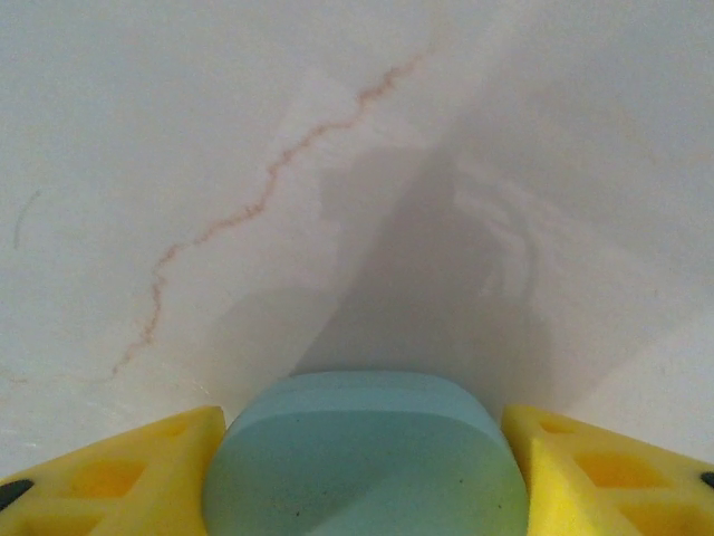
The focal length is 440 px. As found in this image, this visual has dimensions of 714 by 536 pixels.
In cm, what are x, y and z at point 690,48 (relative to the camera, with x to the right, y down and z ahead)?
(6.5, -4.3, 8.5)

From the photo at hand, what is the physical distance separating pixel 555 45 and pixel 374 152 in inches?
1.63

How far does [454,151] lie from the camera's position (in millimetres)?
91

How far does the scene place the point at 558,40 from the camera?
8.6 centimetres

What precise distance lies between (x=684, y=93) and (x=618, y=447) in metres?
0.070

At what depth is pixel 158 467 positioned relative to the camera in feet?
0.224

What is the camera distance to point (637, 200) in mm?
90

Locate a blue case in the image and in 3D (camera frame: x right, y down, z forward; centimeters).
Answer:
[363,479], at (0.1, 3.5, 7.3)

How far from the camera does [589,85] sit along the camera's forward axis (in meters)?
0.087

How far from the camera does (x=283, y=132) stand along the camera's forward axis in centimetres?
9.2

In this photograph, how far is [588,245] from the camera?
3.62 inches

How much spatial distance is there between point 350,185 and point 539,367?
57 mm

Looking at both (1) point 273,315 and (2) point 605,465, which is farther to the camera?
(1) point 273,315

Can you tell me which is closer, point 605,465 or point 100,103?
point 605,465

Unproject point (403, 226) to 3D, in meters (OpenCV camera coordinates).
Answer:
(0.010, -0.009, 0.094)

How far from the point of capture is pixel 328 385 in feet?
0.267

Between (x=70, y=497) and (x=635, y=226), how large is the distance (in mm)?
112
